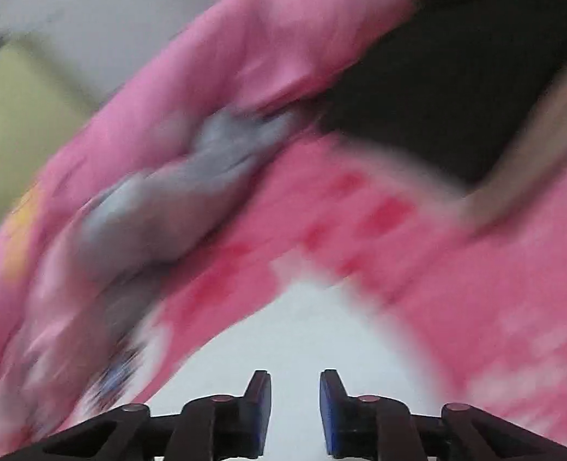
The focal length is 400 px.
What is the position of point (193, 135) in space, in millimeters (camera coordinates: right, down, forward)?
(-129, -139, 573)

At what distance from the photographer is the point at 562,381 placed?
0.396 feet

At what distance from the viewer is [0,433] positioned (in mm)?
520

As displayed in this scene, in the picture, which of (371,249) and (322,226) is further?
(322,226)

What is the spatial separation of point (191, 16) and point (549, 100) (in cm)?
242.7

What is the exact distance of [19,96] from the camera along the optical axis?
1.81 meters

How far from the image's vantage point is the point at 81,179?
55.4 cm

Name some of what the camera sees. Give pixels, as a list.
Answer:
- white garment [300, 335]

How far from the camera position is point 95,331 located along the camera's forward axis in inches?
20.48

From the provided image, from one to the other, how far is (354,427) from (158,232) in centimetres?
44.5

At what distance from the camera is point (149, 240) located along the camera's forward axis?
1.647 ft

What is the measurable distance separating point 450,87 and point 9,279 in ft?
2.06

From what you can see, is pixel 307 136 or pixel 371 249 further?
pixel 307 136

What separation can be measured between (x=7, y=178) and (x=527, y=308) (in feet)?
8.07

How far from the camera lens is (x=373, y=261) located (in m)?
0.27

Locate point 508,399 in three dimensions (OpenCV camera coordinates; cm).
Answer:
(9.0, 6.5, 13.5)

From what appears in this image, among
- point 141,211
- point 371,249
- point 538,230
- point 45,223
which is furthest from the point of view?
point 45,223

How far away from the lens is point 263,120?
58.8 centimetres
